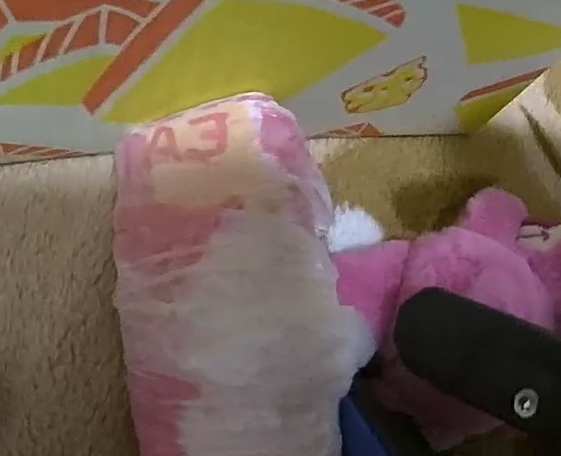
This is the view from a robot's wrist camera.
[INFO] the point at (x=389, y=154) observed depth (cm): 16.6
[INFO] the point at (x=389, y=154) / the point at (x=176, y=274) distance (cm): 9.5
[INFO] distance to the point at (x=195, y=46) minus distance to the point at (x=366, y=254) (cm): -2.6
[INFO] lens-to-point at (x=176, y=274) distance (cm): 10.0
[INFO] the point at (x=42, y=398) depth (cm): 10.5
